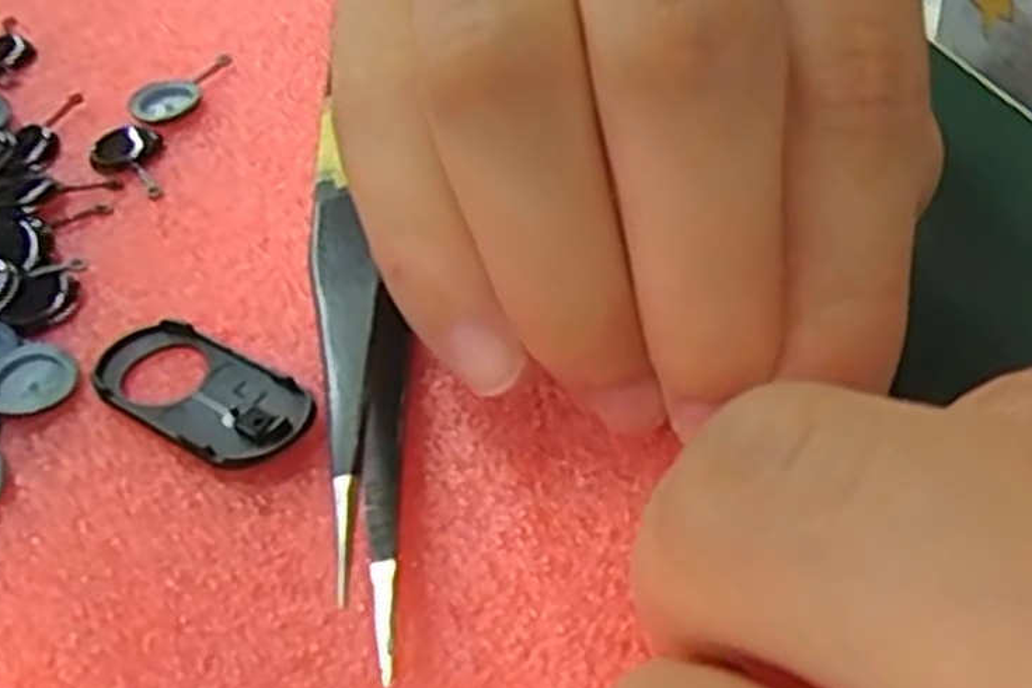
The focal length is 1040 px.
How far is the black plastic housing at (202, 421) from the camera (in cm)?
12.4
